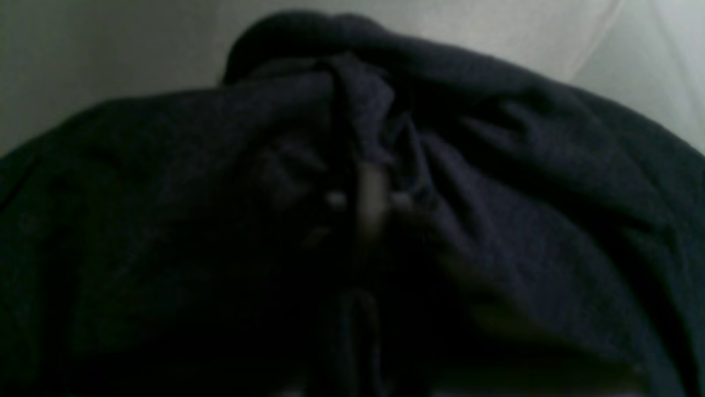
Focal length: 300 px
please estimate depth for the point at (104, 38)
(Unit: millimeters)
129 mm
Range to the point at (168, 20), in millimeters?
135 mm
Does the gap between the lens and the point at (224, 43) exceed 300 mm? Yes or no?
No
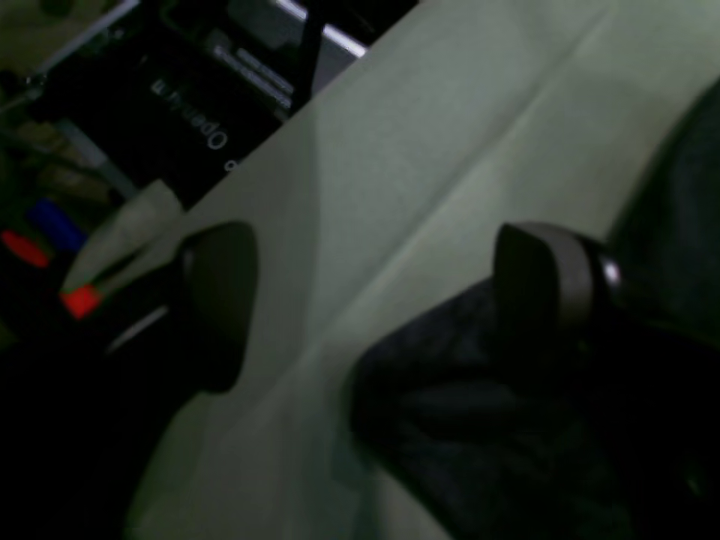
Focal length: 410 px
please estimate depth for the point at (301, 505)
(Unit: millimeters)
166 mm
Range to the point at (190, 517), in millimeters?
171 mm
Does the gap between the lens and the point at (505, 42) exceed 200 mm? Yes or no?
Yes
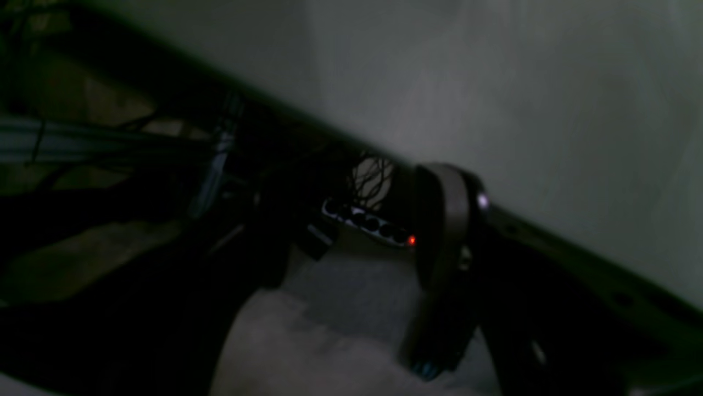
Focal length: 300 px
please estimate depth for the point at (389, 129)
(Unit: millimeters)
162 mm
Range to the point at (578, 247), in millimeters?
158 mm
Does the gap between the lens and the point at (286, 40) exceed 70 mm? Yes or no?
Yes
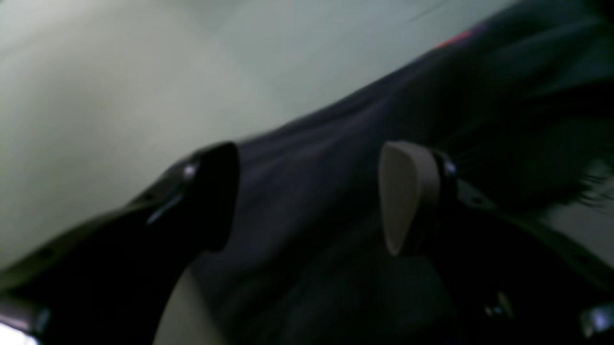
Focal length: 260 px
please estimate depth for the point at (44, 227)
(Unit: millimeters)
196 mm
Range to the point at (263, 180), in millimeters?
183 mm
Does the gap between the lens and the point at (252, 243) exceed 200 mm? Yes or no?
No
